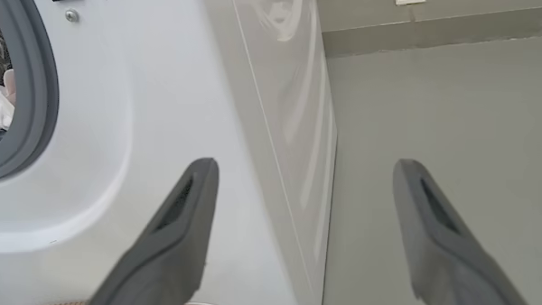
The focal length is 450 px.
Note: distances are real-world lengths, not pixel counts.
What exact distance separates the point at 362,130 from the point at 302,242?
39.3cm

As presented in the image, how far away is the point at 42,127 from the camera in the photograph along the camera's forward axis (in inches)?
14.53

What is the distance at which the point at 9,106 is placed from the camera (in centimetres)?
43.3

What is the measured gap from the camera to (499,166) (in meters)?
0.68

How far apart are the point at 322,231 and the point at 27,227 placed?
0.34 metres

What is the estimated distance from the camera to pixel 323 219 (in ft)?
2.03

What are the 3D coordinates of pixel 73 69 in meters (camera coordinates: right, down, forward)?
(-0.146, -0.061, 0.328)

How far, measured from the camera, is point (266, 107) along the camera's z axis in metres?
0.37

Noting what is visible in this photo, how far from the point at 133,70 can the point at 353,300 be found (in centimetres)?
41.9

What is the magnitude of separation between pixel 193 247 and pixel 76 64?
0.28 metres

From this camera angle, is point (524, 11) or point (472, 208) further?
point (524, 11)

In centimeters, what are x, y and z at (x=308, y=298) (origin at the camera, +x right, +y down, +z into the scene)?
(4.0, 15.7, 50.2)

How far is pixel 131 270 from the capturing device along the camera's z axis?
73 millimetres

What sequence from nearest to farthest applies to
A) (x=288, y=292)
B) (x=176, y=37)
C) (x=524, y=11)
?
(x=176, y=37)
(x=288, y=292)
(x=524, y=11)

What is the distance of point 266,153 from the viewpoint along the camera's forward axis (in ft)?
1.20

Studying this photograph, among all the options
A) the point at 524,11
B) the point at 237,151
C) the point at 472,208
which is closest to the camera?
the point at 237,151

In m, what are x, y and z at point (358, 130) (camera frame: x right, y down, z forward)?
(0.160, -0.041, 0.820)

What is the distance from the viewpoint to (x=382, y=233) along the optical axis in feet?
2.09

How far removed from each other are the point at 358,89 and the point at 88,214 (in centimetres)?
63.8

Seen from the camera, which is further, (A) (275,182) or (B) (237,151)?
(A) (275,182)

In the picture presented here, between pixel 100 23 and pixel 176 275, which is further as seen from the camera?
pixel 100 23

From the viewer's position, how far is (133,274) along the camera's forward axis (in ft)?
0.24

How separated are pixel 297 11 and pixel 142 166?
10.50 inches
